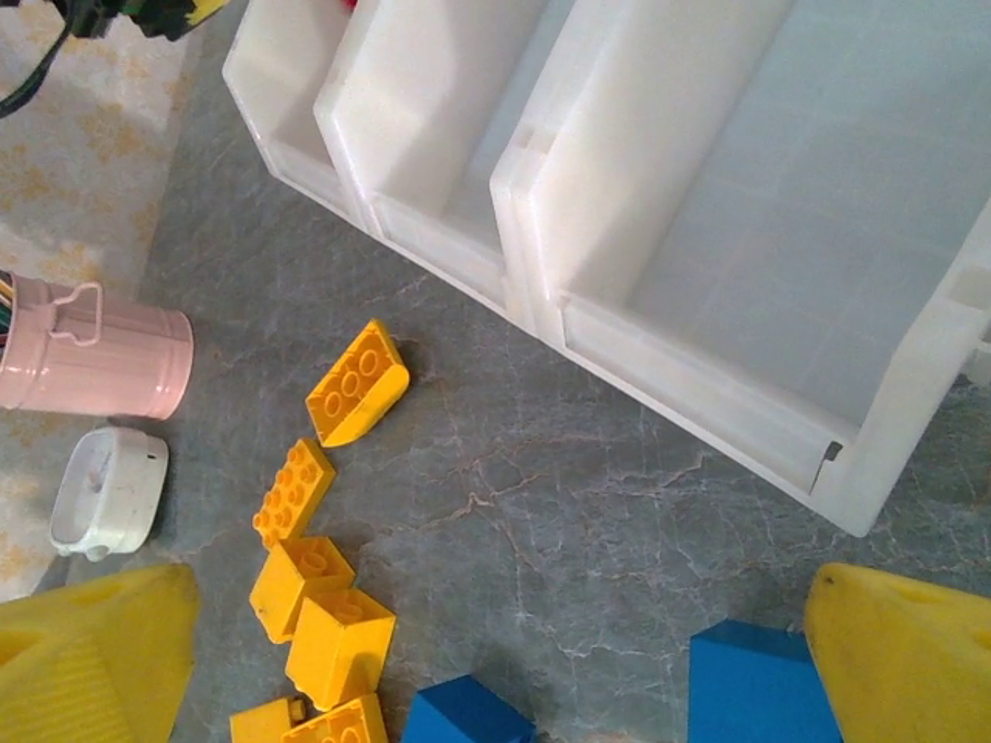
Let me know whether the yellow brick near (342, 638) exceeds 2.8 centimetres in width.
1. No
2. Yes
2. Yes
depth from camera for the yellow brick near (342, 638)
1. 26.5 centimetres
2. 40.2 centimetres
1. 26.5 centimetres
